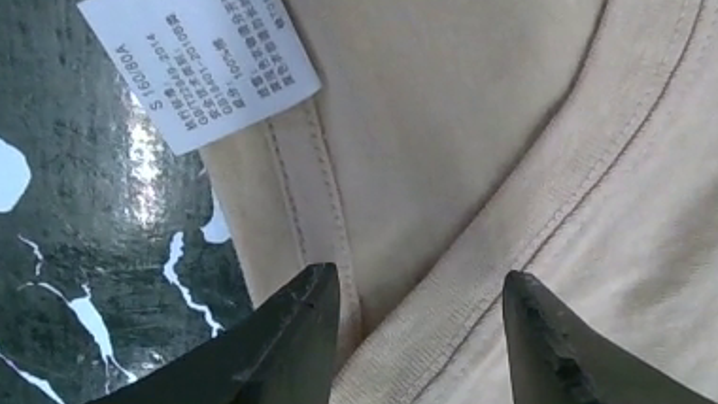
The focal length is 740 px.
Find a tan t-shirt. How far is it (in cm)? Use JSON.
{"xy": [664, 12], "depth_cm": 13.9}
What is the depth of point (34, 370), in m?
0.164
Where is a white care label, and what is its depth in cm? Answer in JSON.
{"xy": [197, 34], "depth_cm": 12.8}
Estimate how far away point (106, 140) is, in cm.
13.9
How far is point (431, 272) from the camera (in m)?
0.159
